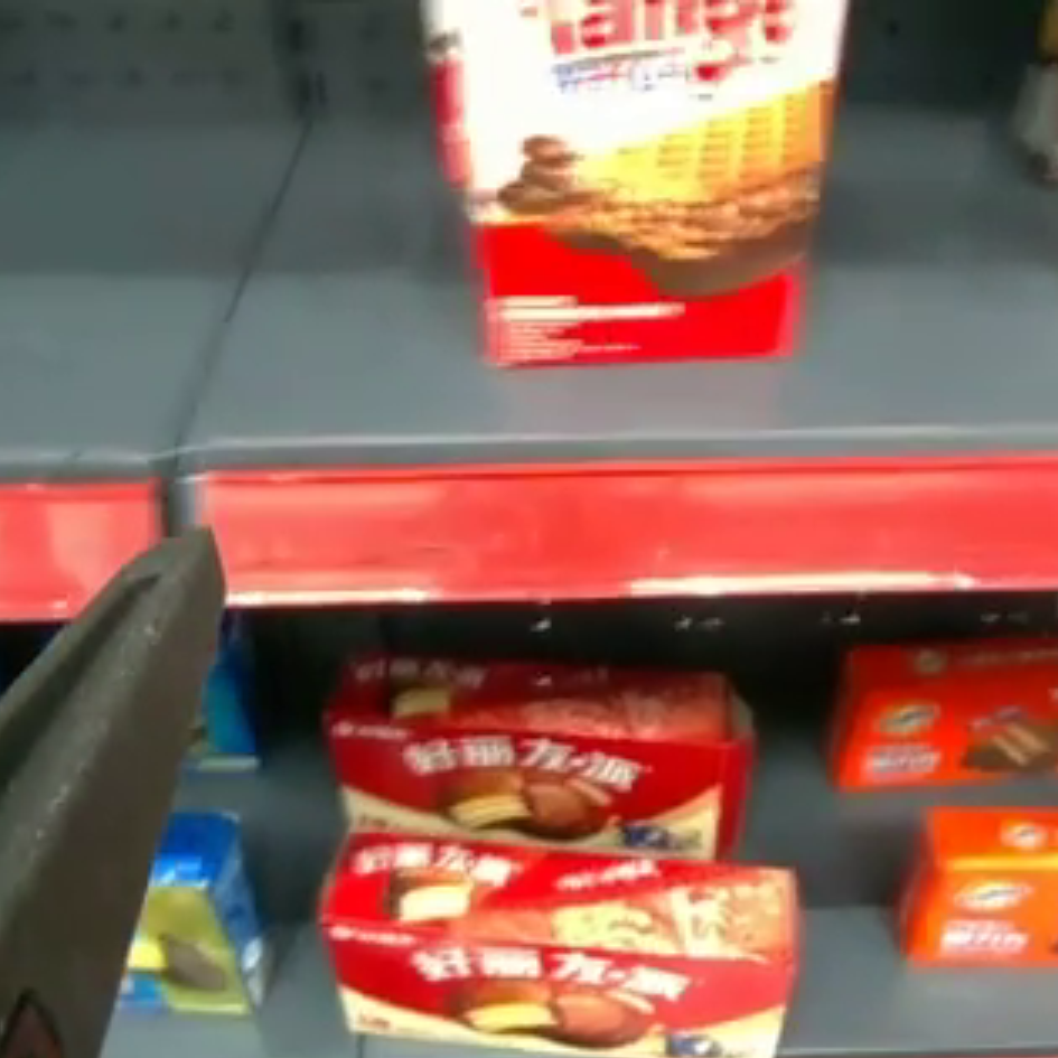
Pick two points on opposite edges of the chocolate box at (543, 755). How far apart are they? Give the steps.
True size ~ 24.3 cm
Endpoints: (332, 743), (748, 767)
Size in pixels = sqrt((748 - 332)**2 + (767 - 743)**2) = 417 px
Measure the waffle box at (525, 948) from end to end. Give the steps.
True size ~ 22.8 cm
Endpoints: (324, 929), (792, 974)
Size in pixels = sqrt((792 - 324)**2 + (974 - 929)**2) = 470 px
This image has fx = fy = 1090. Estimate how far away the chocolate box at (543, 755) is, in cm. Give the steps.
Distance from the camera = focal length * true size / size in pixels = 1090 * 24.3 / 417 = 63.5 cm
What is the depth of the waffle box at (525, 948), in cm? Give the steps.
Distance from the camera = focal length * true size / size in pixels = 1090 * 22.8 / 470 = 52.9 cm
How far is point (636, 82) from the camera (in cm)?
31.2
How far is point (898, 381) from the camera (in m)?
0.34
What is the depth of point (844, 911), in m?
0.64
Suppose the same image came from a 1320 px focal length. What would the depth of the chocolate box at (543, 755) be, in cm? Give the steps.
Distance from the camera = focal length * true size / size in pixels = 1320 * 24.3 / 417 = 76.9 cm
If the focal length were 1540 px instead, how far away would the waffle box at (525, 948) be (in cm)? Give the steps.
Distance from the camera = focal length * true size / size in pixels = 1540 * 22.8 / 470 = 74.7 cm
